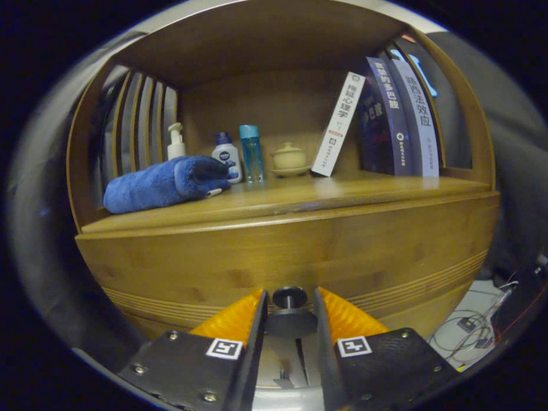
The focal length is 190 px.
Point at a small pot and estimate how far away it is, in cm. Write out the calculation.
Location: (288, 157)
Opposite edges: (272, 158), (305, 153)
Apparent span = √((305 − 272)² + (158 − 153)²) = 33 px
Real span ≈ 6.5 cm
Distance from the camera = focal length × real span ÷ apparent span = 190 × 6.5 ÷ 33 = 37.4 cm
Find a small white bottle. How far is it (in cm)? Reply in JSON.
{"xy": [225, 151], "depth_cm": 37.7}
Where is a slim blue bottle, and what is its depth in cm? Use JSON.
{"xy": [249, 131], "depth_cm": 35.0}
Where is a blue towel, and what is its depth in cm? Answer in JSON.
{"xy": [176, 182], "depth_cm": 18.1}
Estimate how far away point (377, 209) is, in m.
0.130
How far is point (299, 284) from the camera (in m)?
0.138
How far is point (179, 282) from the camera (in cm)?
13.6
